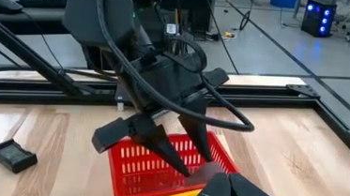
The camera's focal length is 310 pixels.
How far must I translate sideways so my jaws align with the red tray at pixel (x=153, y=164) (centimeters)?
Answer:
left: 7.7 cm
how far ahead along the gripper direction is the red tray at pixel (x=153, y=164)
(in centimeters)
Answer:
around 30.2 cm
